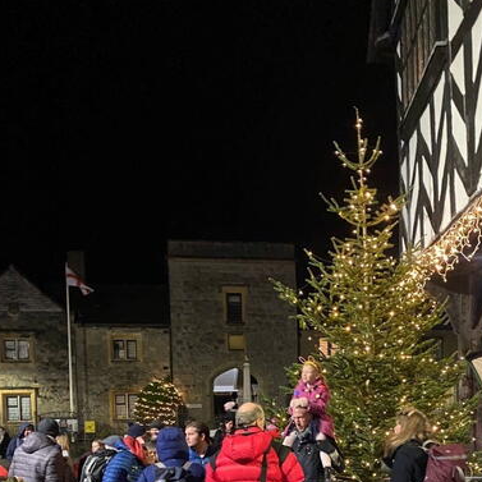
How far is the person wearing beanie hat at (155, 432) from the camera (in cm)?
773.2
